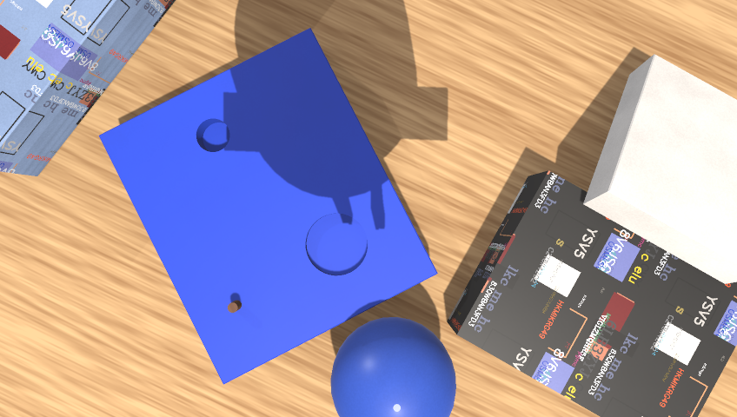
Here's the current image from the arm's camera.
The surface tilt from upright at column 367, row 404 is 67°.
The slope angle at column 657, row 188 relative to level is 20°.
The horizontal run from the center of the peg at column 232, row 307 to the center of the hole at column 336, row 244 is 5.5 cm.
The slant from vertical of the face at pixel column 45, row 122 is 0°.
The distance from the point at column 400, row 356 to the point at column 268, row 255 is 7.7 cm.
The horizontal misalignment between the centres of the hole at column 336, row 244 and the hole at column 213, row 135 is 7.9 cm.
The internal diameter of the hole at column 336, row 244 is 3.0 cm.
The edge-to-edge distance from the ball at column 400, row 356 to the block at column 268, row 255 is 0.5 cm.
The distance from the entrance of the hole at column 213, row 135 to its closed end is 0.8 cm.
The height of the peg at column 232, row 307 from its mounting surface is 0.6 cm.
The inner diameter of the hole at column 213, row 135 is 1.6 cm.
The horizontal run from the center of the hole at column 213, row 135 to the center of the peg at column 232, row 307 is 8.2 cm.
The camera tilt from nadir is 2°.
